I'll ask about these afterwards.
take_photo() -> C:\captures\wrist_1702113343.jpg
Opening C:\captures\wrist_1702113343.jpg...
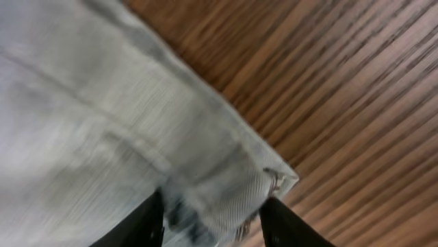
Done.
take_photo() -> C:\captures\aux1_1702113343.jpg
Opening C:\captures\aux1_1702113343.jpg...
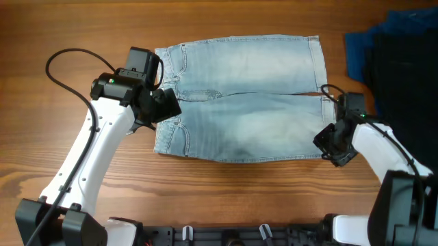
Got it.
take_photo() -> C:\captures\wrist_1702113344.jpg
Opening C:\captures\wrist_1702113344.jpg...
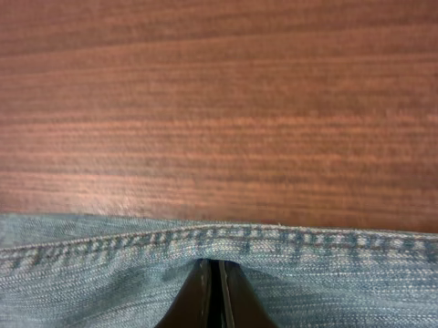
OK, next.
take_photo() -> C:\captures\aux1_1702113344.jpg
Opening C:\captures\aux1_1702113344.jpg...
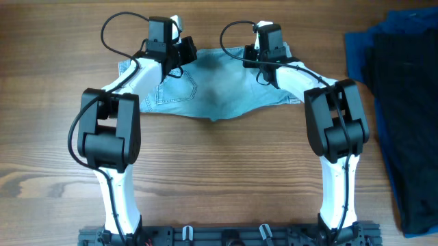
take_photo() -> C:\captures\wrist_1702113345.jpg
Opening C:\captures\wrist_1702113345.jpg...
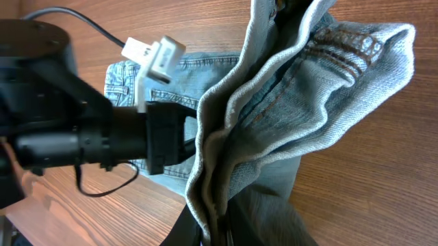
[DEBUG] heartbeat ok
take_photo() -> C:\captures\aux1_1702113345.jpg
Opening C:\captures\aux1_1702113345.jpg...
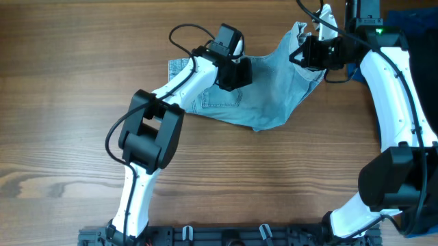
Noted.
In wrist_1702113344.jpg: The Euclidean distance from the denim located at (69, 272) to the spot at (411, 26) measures 16.5 centimeters.
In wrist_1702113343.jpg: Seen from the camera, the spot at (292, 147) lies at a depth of 8.9 centimeters.
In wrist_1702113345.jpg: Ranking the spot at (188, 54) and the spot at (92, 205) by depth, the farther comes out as the spot at (92, 205).
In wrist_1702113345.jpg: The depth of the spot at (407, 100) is 21.4 centimeters.
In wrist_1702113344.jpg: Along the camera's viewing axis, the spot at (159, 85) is 13.4 centimeters out.
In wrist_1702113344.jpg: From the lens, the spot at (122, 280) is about 11.1 centimeters away.
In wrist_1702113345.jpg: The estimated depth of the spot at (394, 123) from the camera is 21.9 centimeters.
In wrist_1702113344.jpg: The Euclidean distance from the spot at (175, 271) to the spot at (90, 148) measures 6.7 centimeters.
